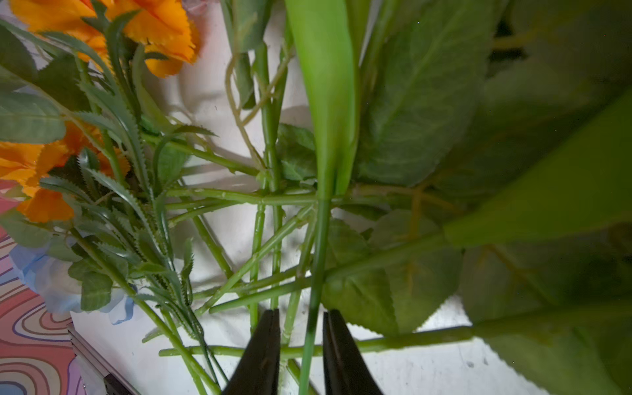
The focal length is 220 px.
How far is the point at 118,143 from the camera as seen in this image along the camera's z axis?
0.150m

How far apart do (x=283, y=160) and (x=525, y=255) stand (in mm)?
93

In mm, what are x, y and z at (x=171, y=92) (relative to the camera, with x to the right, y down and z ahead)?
(-102, -74, 169)

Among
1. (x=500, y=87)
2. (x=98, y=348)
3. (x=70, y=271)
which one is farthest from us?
(x=98, y=348)

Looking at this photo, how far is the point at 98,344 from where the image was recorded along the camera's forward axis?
0.396m

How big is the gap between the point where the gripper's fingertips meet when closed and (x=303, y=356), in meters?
0.024

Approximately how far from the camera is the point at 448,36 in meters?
0.063

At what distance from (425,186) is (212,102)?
141 millimetres

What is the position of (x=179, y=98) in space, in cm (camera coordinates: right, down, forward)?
(-9.5, -6.9, 16.6)

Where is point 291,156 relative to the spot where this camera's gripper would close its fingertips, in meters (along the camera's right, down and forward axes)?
(-0.007, -0.068, 0.008)

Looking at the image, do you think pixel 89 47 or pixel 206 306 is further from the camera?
pixel 206 306

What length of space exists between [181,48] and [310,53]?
10.6cm

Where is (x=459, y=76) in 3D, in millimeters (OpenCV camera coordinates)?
(45, -33, 64)

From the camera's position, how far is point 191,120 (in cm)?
16.5

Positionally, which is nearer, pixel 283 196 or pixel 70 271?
pixel 283 196

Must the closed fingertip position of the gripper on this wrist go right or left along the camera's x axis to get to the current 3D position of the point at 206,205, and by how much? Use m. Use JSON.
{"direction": "left", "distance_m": 0.071}

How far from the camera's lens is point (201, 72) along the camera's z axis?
5.94 inches

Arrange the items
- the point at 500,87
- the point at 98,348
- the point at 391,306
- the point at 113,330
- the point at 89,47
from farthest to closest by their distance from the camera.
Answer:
1. the point at 98,348
2. the point at 113,330
3. the point at 89,47
4. the point at 391,306
5. the point at 500,87

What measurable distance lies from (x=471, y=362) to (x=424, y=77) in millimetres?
121

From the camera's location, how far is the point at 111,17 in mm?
111

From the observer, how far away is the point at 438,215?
2.97 inches

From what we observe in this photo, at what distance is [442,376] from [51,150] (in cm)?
26.9

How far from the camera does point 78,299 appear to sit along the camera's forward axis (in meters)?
0.216

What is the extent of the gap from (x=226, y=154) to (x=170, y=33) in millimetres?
68

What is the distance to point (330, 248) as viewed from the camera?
0.094m

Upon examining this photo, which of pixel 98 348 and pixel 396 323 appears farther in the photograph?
pixel 98 348

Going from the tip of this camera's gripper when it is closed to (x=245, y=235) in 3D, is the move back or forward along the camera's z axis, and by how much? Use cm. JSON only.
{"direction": "forward", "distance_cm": 6.5}
